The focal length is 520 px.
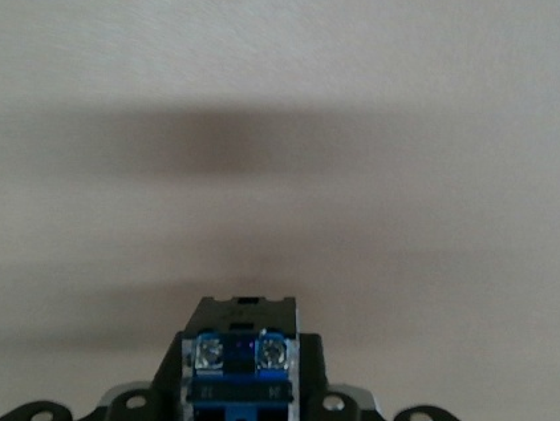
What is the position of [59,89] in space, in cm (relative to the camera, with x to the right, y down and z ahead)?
(-8.7, -4.8, 19.9)

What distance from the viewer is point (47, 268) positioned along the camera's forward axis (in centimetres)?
21.6

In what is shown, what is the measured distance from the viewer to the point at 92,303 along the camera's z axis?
0.726 feet

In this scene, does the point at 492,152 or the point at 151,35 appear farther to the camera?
the point at 492,152

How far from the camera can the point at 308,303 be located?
230 millimetres

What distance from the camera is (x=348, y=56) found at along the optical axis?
0.206 metres

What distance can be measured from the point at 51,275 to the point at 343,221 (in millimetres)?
125

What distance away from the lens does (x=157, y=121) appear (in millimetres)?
206

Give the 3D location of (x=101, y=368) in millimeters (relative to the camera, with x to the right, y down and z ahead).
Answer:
(-78, 69, 229)

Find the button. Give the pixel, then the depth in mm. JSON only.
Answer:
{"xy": [239, 389], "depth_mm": 127}

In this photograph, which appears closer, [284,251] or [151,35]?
[151,35]

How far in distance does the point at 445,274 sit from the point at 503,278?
28 mm

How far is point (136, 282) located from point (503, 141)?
0.169 metres

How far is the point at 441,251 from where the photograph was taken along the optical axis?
23.0 centimetres

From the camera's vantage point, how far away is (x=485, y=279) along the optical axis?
0.235 meters

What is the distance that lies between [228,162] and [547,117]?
5.49 inches

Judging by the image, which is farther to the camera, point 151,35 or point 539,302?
point 539,302

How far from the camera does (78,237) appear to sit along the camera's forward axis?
0.214 metres
